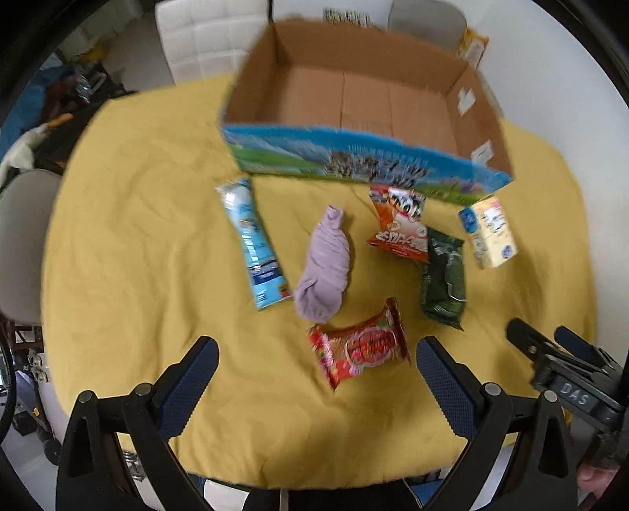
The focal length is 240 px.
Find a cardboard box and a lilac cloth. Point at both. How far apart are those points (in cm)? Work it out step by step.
Cardboard box: pixel (344, 102), depth ≈ 30.3 cm
Lilac cloth: pixel (319, 290), depth ≈ 24.8 cm
Difference across the image ≈ 27.5 cm
Depth difference = 30.3 - 24.8 = 5.5 cm
Total distance = sqrt(difference across the image^2 + depth difference^2) = sqrt(27.5^2 + 5.5^2) = 28.0 cm
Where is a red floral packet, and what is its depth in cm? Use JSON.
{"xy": [344, 352], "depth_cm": 25.1}
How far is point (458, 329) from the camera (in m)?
0.27
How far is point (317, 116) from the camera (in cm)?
29.6
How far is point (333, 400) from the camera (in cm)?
25.3
